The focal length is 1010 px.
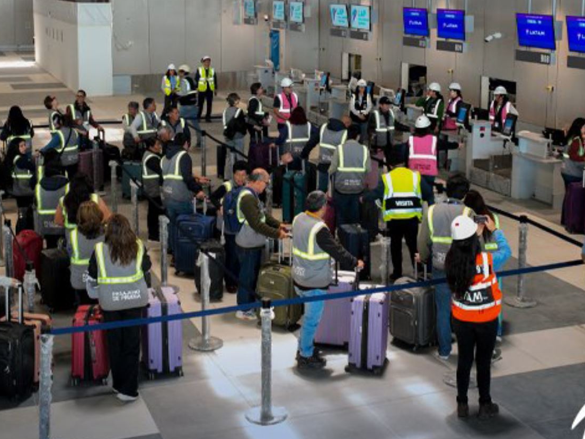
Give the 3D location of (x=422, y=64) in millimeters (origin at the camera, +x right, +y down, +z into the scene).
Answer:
(3119, -3716, 23959)

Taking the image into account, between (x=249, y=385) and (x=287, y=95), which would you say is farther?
(x=287, y=95)

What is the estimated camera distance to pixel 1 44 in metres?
49.9

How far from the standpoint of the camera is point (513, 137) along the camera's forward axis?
17.9m

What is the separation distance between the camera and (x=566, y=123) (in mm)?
18650

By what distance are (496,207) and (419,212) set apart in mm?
5059

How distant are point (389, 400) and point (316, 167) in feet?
25.2

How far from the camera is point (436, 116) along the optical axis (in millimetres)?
19829

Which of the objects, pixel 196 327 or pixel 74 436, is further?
pixel 196 327

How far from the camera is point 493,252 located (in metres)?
8.81

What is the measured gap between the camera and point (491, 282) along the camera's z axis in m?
7.74

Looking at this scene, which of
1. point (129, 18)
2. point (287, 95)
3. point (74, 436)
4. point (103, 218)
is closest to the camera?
point (74, 436)

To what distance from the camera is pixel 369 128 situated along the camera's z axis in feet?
56.8

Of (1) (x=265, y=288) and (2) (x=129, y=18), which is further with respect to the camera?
(2) (x=129, y=18)

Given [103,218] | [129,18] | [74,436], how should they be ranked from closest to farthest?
[74,436]
[103,218]
[129,18]

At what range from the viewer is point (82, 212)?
9.07 meters

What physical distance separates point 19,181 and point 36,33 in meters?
29.9

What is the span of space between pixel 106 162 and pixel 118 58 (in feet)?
48.7

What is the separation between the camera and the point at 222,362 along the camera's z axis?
9.32 m

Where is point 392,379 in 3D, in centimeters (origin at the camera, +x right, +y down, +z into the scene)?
(88, 140, 887)

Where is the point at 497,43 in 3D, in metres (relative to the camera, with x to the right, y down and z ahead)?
(4.24, -3.65, 20.64)

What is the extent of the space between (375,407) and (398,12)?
1764 centimetres

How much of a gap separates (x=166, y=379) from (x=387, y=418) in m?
2.06
